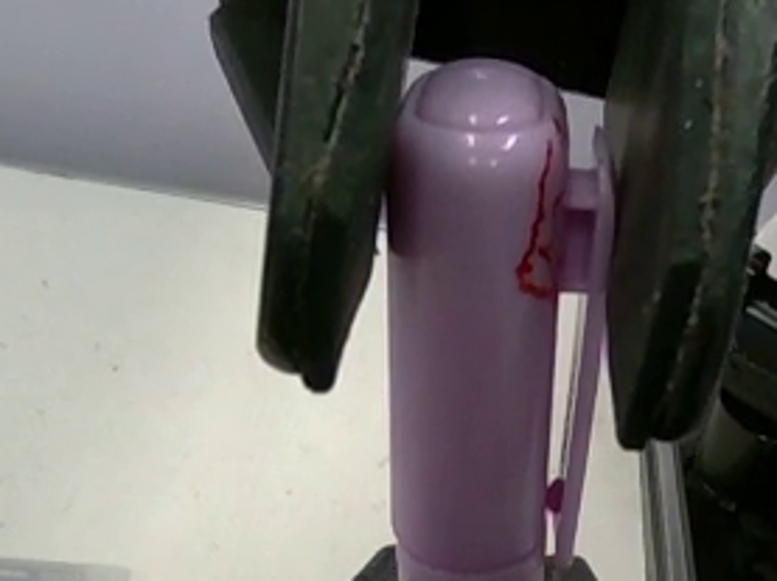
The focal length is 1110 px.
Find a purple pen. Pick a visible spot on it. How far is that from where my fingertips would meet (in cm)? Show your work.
Where the fingertips would meet: pixel (483, 575), depth ≈ 14.9 cm
Purple pen: pixel (478, 172), depth ≈ 8.3 cm
Ahead = object depth - fingertip depth = 8.3 - 14.9 = -6.6 cm
Right of the fingertips ≈ 0.2 cm
Down from the fingertips ≈ -3.8 cm
Straight-line distance = √(ahead² + right² + down²) = √((-6.6)² + 0.2² + (-3.8)²) = 7.6 cm
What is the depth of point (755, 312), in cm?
51.9
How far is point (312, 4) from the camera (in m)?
0.077
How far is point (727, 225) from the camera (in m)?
0.076
